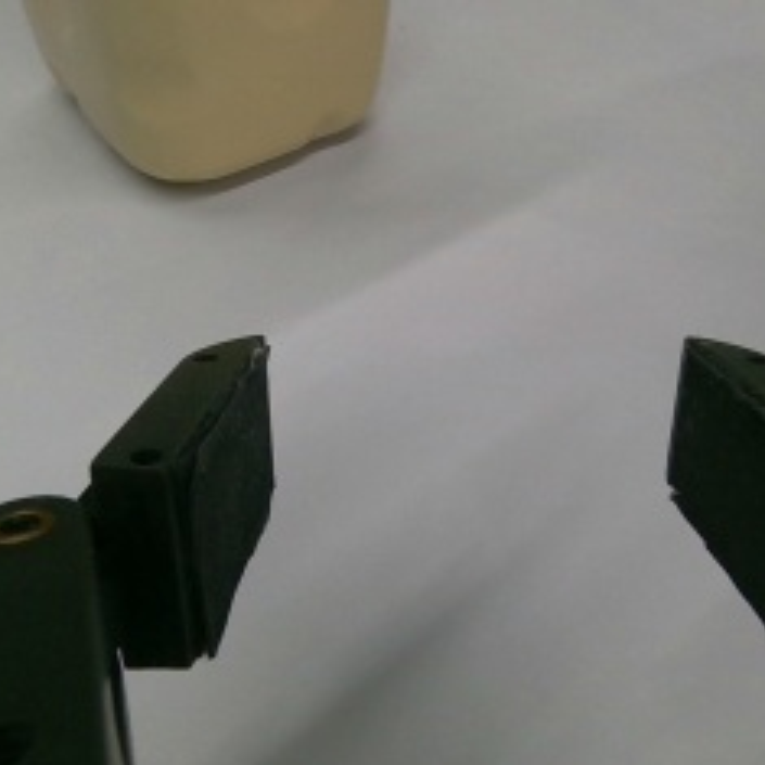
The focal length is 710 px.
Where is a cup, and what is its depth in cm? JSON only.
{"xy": [213, 83], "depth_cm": 17.0}
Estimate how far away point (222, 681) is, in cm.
12.8
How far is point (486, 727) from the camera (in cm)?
13.1
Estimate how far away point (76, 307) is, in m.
0.171
